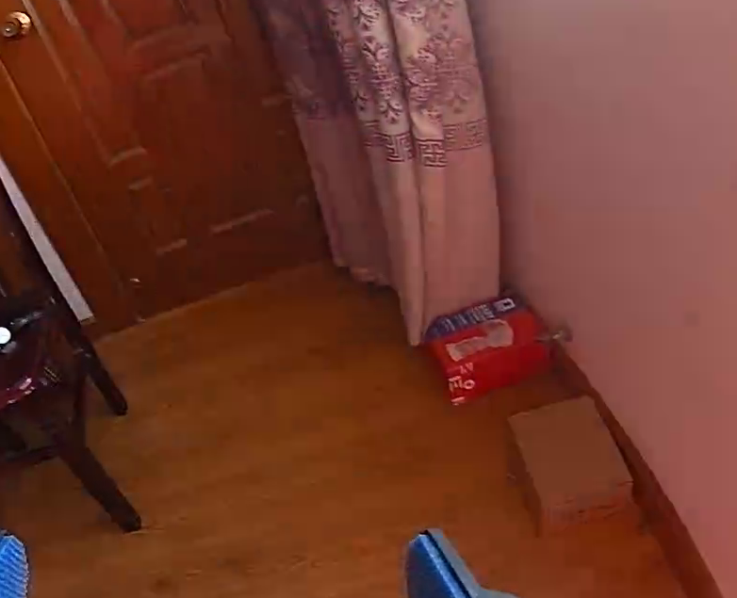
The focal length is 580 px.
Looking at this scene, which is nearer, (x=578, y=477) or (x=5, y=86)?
(x=578, y=477)

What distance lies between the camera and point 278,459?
1.085 metres

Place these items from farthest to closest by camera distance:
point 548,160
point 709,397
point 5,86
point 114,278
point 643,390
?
point 114,278 → point 5,86 → point 548,160 → point 643,390 → point 709,397

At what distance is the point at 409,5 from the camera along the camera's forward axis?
78.6 centimetres

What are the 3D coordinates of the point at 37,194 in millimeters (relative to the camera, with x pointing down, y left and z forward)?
(-304, 847, 1334)

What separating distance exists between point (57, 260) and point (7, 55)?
59.6 centimetres

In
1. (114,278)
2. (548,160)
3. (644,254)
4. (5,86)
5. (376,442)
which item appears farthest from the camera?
(114,278)

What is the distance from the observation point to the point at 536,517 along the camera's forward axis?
860 millimetres

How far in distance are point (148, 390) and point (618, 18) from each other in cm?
125.3

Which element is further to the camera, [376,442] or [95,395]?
[95,395]

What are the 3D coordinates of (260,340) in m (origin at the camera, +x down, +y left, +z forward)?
(0.101, 0.263, 1.396)

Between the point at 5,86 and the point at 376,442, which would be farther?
the point at 5,86

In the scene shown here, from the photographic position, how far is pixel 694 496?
0.712 m

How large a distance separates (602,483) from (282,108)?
112.9 cm

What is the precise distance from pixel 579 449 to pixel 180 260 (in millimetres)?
1141

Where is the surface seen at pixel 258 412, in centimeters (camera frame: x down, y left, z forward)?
(23.9, 23.1, 119.8)

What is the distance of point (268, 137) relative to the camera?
145.6cm

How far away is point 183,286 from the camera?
1582mm

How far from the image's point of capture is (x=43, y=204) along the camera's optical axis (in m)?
1.353

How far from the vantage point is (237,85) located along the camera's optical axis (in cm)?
137.5

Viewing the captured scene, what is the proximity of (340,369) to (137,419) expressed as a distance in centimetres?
48.8

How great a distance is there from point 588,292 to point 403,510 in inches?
18.87

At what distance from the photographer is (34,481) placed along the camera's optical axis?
1.121m
